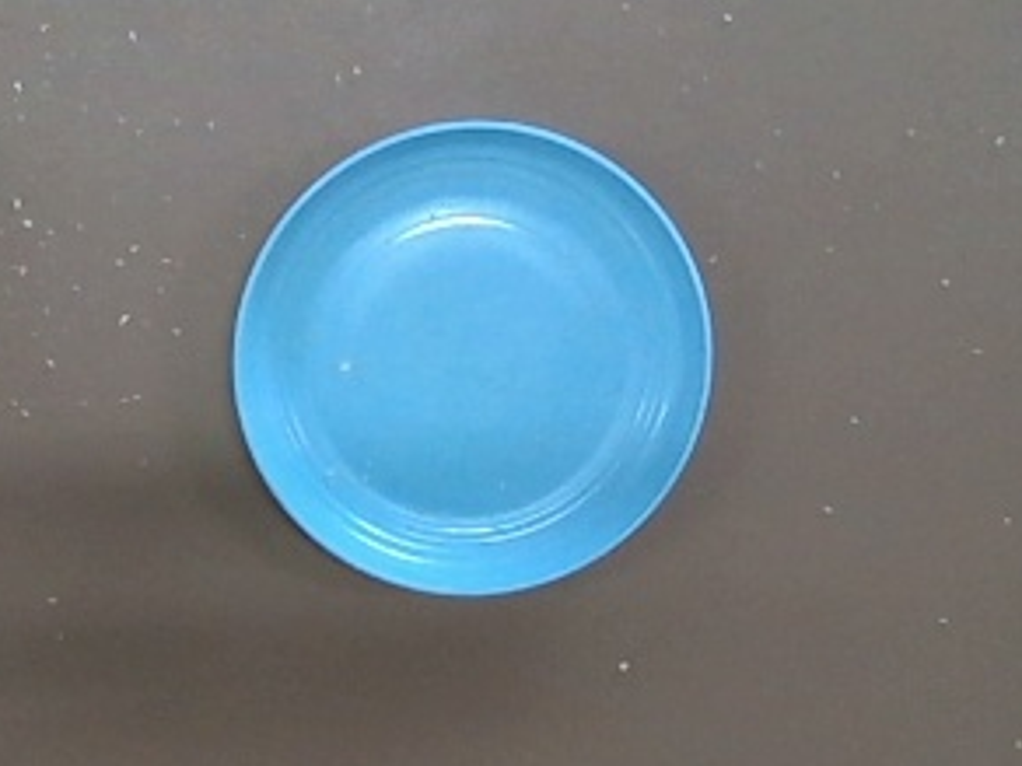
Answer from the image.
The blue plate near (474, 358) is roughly 19.7cm across.
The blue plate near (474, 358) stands 2.1cm high.
